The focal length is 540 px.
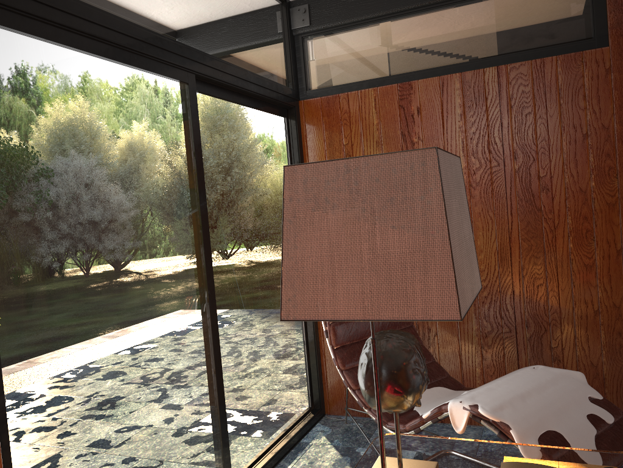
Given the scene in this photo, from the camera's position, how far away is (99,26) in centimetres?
182

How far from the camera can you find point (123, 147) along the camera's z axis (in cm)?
192

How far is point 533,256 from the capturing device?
2.87 meters

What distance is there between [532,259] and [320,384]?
1463 millimetres

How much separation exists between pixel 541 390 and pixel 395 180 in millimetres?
1542

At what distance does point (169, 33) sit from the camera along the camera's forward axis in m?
2.21

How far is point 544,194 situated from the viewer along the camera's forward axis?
9.28 ft

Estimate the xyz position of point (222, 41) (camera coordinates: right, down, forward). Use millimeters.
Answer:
(-425, -921, 2588)

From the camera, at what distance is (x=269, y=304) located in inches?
116

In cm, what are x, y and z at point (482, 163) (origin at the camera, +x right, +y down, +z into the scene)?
(93, -39, 294)

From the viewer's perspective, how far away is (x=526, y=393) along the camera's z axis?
2.01 m

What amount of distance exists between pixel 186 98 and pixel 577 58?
1946 mm

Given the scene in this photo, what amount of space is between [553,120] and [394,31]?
1.01m

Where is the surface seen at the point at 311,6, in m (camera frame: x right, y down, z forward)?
(0.00, -1.37, 3.25)

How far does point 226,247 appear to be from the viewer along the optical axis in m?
2.58

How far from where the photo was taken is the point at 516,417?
186 centimetres

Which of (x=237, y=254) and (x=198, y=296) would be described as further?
(x=237, y=254)

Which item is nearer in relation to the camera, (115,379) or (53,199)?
(53,199)

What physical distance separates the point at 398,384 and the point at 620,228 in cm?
227

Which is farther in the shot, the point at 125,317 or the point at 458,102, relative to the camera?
the point at 458,102

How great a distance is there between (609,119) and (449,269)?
2.32m

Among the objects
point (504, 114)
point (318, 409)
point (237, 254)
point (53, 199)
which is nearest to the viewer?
point (53, 199)

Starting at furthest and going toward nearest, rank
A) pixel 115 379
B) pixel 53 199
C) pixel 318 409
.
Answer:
pixel 318 409 → pixel 115 379 → pixel 53 199
